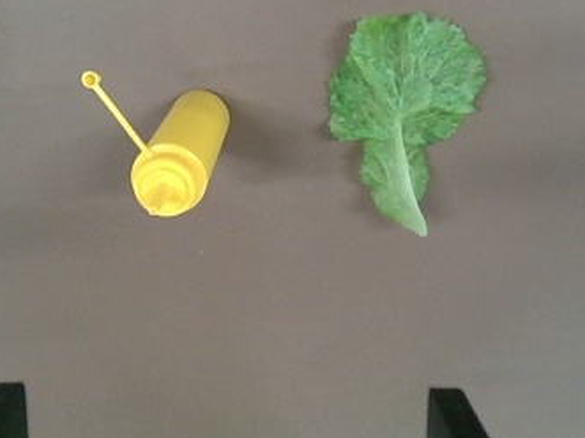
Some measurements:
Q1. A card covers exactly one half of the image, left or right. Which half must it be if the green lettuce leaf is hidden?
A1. right

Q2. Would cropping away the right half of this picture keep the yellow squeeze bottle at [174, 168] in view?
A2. yes

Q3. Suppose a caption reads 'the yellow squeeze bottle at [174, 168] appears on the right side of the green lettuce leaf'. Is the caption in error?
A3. yes

